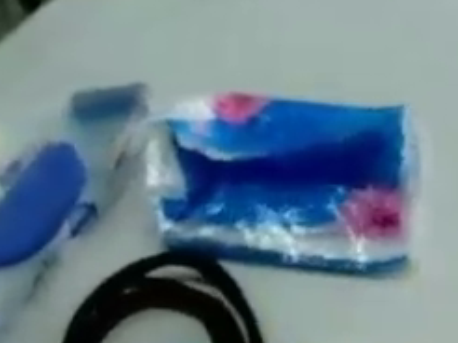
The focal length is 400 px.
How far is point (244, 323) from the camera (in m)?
0.15
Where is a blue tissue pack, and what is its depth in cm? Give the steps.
Pixel: (255, 178)
Edge pixels: (147, 171), (414, 193)
Apparent size = √((414 − 147)² + (193 − 171)²) = 268 px
Physical size ≈ 13.6 cm
Depth = focal length × physical size / apparent size = 400 × 13.6 / 268 = 20.3 cm
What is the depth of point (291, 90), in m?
0.26
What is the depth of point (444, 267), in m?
0.15
